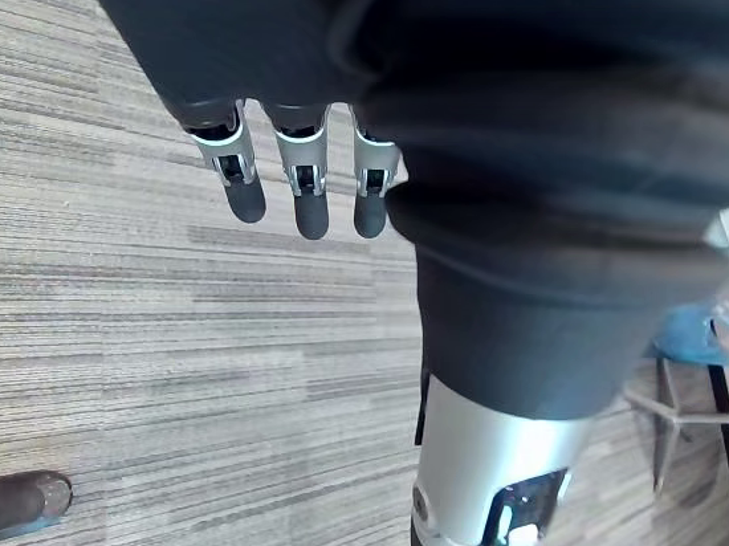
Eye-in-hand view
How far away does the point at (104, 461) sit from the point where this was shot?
About 20.0 inches

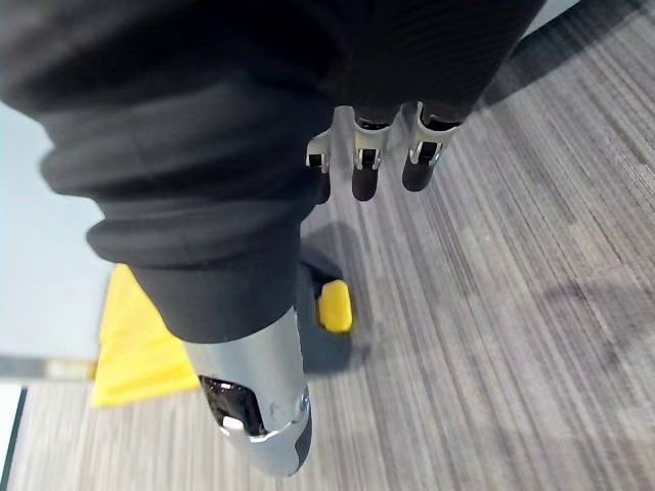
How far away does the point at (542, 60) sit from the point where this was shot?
About 24.9 inches

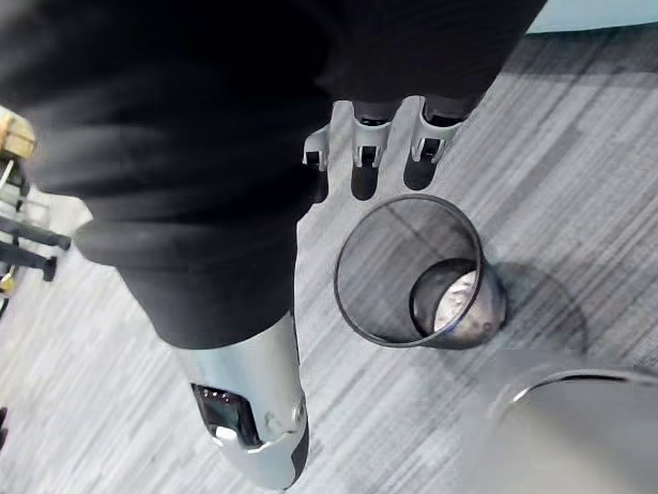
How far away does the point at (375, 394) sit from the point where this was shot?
About 25.5 inches

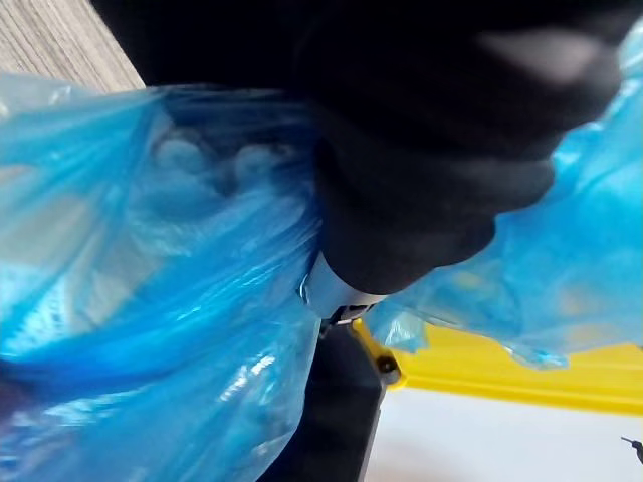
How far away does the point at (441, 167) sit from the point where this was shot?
About 2.6 inches

